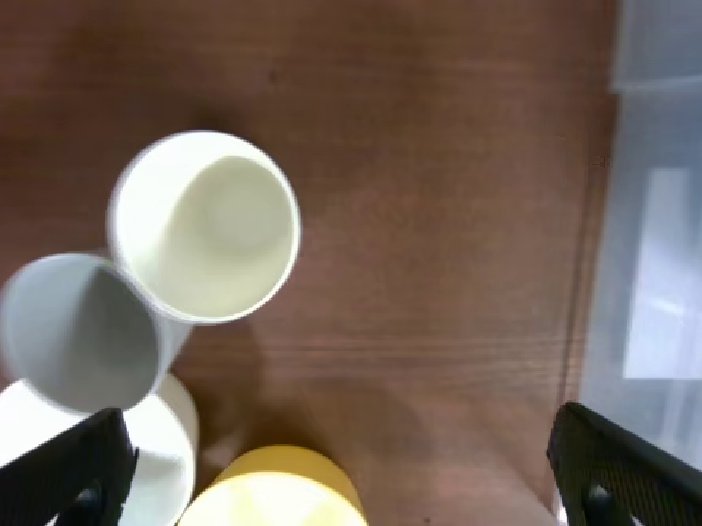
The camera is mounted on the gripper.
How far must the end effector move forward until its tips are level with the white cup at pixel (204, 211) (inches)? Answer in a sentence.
The along-axis distance from the fingertips to the white cup at pixel (204, 211) works out to 7.4 in.
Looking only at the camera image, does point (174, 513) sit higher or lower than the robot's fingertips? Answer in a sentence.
In the camera image, point (174, 513) appears lower than the robot's fingertips.
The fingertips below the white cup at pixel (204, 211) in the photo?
Yes.
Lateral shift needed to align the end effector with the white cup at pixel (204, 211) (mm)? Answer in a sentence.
Taken left-right from the claw, the white cup at pixel (204, 211) is located 81 mm to the left.
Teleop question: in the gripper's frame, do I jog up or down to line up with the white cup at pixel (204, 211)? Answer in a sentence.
In the gripper frame, the vertical direction toward the white cup at pixel (204, 211) is down.
